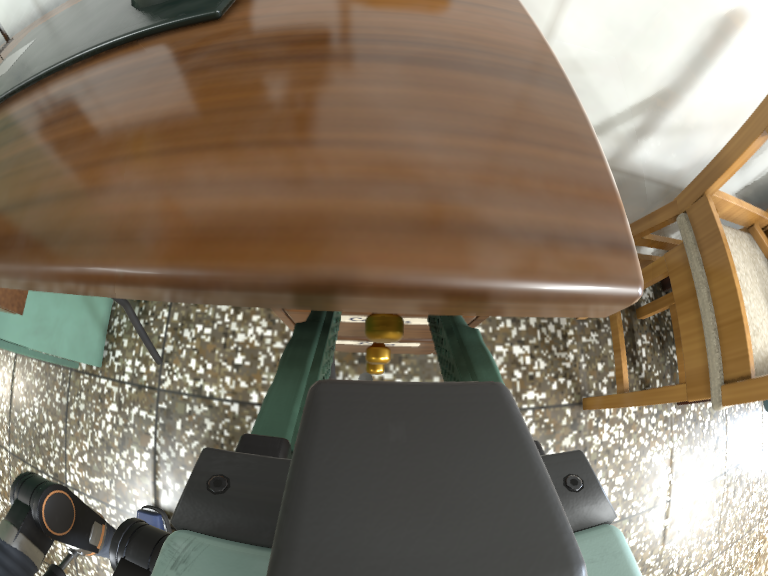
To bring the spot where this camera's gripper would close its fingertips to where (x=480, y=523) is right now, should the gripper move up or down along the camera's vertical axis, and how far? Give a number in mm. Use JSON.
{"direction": "down", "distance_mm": 16}

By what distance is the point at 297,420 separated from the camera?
0.082 m

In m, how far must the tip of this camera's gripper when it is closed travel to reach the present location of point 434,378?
0.716

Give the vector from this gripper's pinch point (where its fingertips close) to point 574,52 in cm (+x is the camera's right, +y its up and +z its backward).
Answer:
(28.7, 36.4, -20.5)

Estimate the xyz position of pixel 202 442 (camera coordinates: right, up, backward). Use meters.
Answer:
(-0.475, -0.404, -0.744)

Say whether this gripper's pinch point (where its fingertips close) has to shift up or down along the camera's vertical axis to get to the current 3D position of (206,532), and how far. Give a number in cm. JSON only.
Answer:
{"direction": "down", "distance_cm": 3.2}

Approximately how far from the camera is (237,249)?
3.35 inches

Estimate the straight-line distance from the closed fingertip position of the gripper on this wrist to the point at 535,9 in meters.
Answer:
0.461

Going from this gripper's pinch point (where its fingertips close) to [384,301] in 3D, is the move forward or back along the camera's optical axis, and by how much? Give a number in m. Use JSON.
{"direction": "back", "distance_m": 0.077}

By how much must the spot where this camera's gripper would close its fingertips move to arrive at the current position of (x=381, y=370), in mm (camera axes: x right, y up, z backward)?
(-3, -70, -148)

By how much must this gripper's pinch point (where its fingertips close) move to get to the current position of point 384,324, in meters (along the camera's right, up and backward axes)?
(0.000, -0.008, 0.019)

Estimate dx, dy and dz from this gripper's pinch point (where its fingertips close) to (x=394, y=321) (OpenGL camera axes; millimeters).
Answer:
(4, -7, 18)

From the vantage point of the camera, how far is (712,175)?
37.1 cm

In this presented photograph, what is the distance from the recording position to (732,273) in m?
0.345

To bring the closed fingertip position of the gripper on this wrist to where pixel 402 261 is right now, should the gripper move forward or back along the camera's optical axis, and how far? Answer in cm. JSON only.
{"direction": "back", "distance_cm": 8.2}

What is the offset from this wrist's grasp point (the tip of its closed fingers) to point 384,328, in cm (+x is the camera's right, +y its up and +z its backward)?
(0.0, -1.0, 2.0)

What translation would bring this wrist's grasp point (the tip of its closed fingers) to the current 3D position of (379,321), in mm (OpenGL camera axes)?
(-3, -7, 19)
